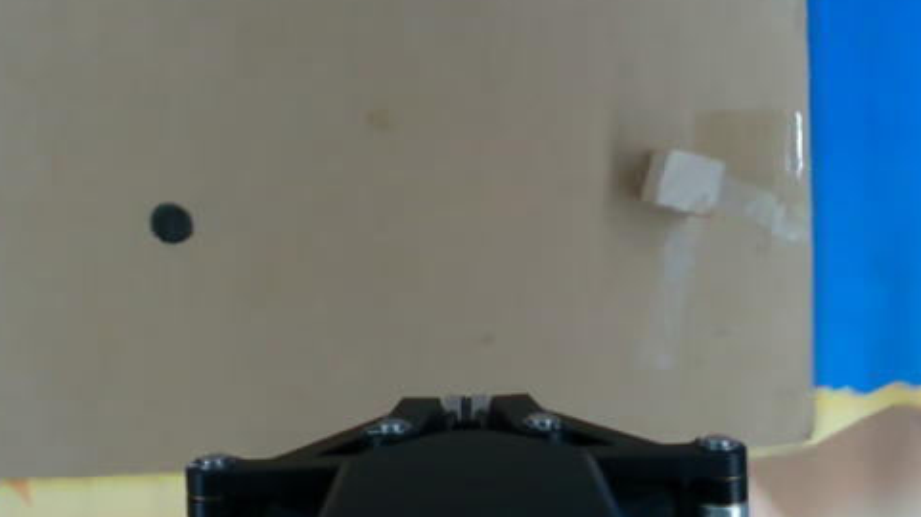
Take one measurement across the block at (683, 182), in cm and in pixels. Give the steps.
Real span ≈ 3.1 cm
Edge pixels: (676, 209), (691, 154)
Span in pixels = √((691 − 676)² + (209 − 154)²) = 57 px
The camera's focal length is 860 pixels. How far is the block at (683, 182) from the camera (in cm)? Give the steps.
Depth = focal length × real span / span in pixels = 860 × 3.1 / 57 = 46.8 cm
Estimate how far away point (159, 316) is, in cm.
45.8
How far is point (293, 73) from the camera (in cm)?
46.3
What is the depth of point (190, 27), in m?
0.461
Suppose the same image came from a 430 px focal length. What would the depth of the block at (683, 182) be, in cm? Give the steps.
Depth = focal length × real span / span in pixels = 430 × 3.1 / 57 = 23.4 cm
